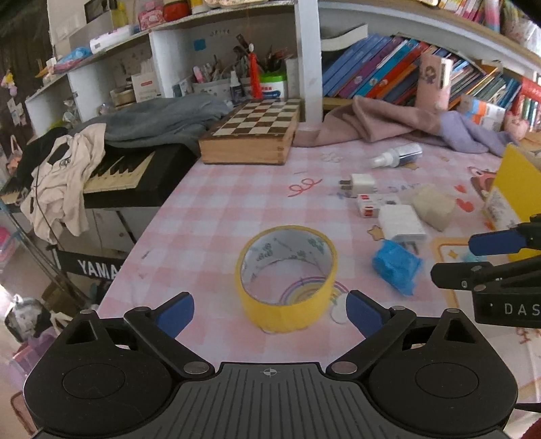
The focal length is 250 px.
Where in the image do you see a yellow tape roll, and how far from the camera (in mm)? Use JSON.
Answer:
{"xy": [287, 280], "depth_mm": 239}

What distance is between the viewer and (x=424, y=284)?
0.710ft

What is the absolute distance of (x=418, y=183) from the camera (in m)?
0.340

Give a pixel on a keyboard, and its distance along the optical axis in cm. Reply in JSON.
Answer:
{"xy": [118, 172], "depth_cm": 42.2}

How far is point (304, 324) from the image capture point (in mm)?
200

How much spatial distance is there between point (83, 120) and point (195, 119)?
60.4 cm

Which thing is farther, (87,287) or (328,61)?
(87,287)

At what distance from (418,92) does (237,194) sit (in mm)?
501

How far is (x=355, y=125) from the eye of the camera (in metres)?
0.451

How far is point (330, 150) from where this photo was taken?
428mm

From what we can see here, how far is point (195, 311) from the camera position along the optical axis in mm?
220

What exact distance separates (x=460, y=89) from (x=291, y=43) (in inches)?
19.81

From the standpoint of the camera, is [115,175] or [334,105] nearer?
[115,175]

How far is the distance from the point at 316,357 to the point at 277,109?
1.551ft

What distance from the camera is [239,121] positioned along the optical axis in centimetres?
44.4

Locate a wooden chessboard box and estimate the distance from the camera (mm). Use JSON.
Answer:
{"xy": [252, 133], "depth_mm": 383}

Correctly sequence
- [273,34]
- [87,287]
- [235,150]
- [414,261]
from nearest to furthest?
[414,261] → [235,150] → [273,34] → [87,287]

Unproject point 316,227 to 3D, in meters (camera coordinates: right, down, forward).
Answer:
(0.052, -0.008, 0.288)

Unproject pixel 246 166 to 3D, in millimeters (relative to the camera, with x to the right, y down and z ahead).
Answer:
(-41, -109, 401)

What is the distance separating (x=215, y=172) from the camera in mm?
396
